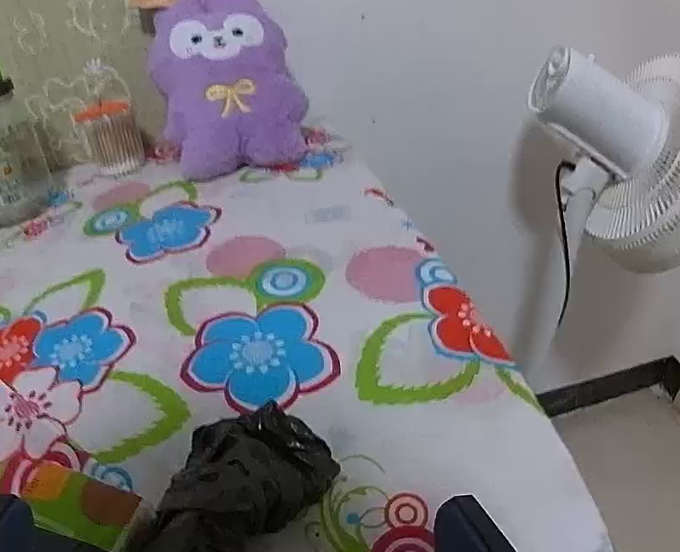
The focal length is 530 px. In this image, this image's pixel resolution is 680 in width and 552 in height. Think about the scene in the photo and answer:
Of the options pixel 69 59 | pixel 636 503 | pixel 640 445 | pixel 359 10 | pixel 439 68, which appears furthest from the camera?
pixel 640 445

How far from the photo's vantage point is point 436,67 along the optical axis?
0.637 metres

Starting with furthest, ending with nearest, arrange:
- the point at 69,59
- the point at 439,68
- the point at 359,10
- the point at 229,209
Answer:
the point at 439,68 > the point at 359,10 > the point at 69,59 > the point at 229,209

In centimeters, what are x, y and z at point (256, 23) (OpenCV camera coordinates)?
(-7.2, -25.8, 48.5)

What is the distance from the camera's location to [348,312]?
0.298 m

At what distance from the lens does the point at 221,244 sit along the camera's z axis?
0.370 metres

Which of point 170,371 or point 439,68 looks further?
point 439,68

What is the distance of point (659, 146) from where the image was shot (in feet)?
1.701

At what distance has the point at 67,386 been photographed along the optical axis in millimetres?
254

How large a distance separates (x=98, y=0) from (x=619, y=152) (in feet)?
1.989

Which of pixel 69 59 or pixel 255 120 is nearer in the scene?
pixel 255 120

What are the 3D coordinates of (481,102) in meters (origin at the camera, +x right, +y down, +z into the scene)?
(0.200, -0.238, 0.676)

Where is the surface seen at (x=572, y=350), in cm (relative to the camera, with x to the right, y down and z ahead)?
(49.1, 13.6, 101.7)

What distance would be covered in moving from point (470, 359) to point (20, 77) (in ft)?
1.854

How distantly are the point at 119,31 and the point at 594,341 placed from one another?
1013 mm

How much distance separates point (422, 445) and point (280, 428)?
0.065 m

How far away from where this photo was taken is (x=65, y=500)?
167 mm

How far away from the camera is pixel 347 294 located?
0.311 metres

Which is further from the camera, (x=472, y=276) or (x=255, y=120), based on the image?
(x=472, y=276)

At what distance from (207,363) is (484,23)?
22.89 inches

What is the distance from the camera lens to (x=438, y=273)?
1.073ft

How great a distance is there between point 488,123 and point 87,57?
20.43 inches

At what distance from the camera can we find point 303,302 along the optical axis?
306 mm
